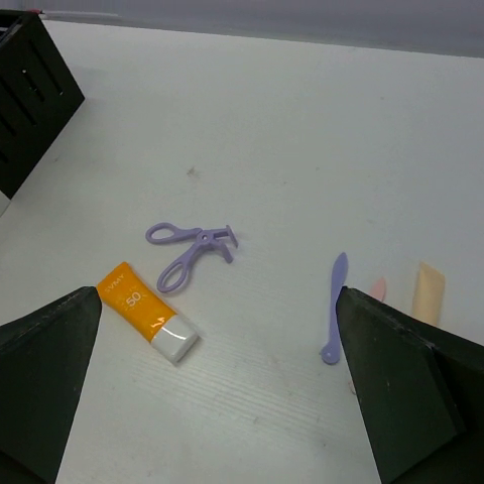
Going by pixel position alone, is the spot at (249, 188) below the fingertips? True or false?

False

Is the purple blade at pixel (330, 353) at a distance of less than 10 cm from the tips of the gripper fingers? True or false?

False

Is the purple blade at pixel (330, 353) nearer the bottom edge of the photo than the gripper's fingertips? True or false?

True

